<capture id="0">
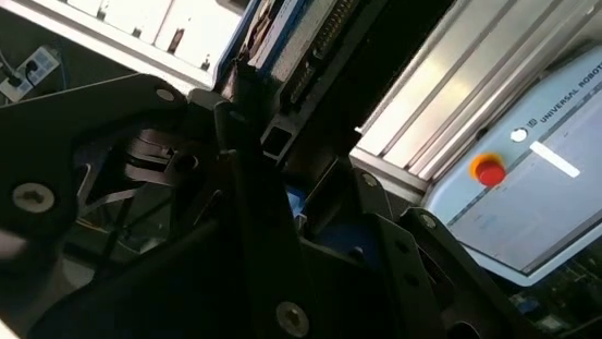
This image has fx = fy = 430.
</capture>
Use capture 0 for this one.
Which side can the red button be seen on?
right

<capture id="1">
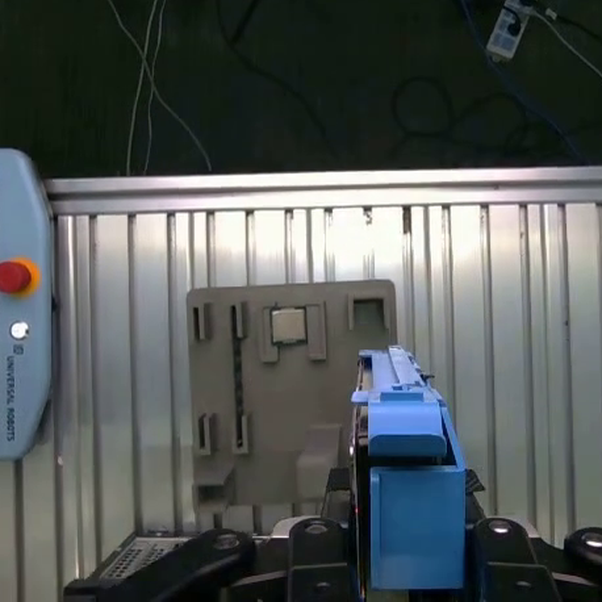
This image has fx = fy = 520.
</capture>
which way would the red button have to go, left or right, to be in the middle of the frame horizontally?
right

